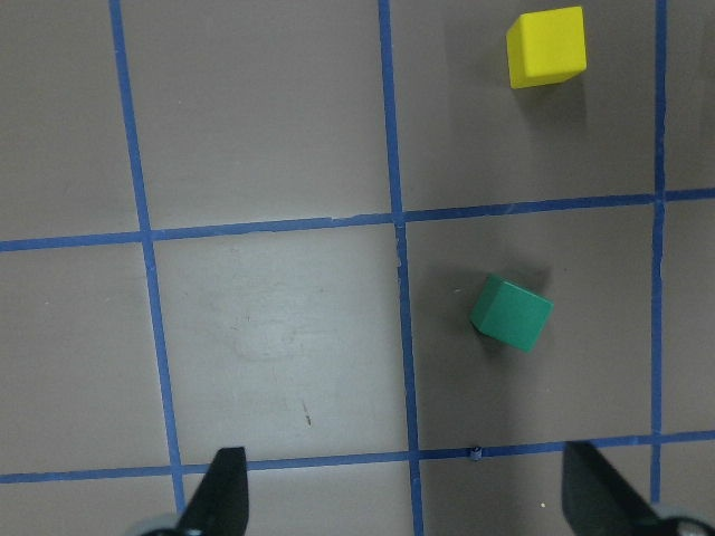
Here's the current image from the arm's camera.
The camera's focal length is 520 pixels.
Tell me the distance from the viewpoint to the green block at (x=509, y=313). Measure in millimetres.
446
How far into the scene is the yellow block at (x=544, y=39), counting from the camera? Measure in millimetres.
416
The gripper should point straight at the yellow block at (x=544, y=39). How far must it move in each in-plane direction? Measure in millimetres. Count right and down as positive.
133, -212
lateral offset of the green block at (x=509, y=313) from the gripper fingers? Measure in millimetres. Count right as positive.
114
